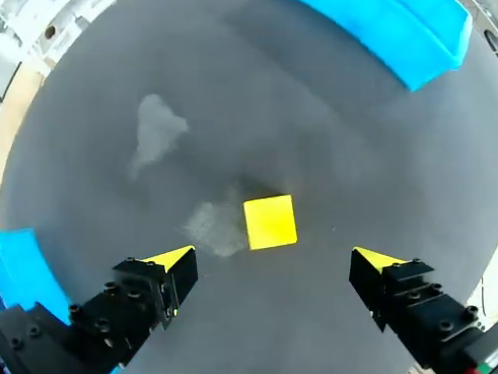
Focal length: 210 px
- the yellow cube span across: 3 cm
